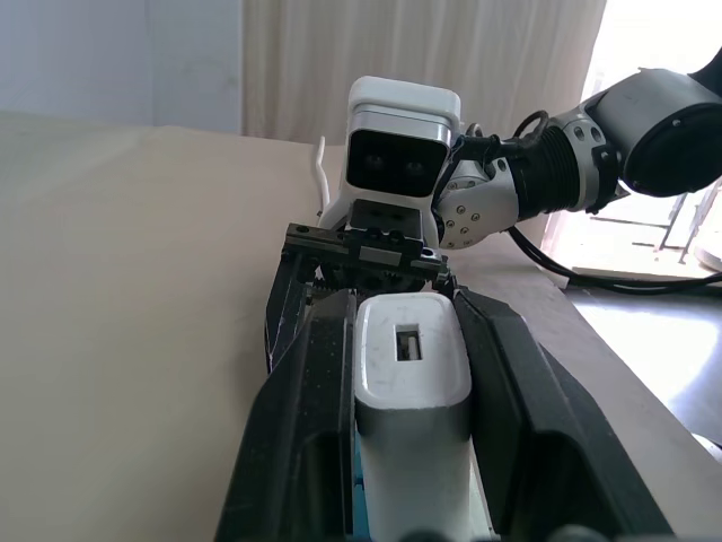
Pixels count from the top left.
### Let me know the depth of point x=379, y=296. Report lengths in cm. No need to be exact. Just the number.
10

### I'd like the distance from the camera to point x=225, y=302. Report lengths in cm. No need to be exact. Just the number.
24

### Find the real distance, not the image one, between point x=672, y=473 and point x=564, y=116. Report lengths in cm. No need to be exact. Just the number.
22

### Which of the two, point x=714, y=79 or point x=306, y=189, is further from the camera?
point x=306, y=189

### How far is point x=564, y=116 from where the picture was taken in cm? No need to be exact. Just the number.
29

